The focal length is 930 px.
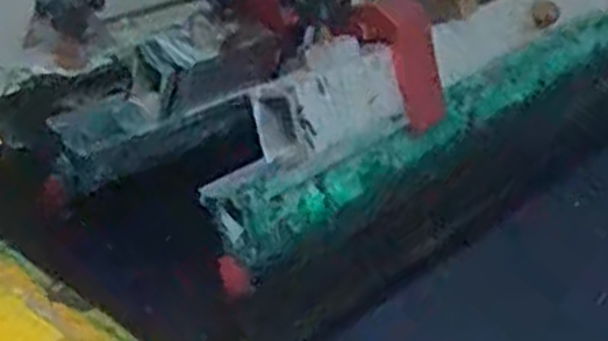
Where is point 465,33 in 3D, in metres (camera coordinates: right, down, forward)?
(0.096, -0.082, 0.555)

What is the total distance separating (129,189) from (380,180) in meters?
0.150

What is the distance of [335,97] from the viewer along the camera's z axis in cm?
47.5

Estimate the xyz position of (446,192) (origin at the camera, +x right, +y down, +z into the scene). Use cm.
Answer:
(8.6, 1.3, 56.2)

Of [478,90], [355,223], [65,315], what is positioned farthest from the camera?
[478,90]

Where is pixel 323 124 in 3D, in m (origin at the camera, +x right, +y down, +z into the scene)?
(0.010, -0.023, 0.468)

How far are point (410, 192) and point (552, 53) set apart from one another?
176 mm

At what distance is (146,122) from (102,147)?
29 mm

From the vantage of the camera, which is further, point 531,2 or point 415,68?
point 531,2

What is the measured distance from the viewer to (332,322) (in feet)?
1.668

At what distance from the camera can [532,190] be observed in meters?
0.632

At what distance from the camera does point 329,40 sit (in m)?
0.484

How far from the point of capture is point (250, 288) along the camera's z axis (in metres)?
0.456

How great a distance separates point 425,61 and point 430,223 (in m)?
0.096

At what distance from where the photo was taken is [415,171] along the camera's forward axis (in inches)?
21.04

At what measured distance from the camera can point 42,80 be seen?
0.612 m

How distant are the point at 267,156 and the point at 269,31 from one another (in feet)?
0.373

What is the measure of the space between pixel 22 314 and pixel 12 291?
23 mm

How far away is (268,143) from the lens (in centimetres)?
47.8

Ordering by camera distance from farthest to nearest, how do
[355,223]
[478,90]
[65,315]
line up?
[478,90] > [355,223] > [65,315]

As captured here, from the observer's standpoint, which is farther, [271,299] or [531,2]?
[531,2]

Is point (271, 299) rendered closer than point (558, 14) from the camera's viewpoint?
Yes

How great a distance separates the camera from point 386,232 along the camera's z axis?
1.728 feet
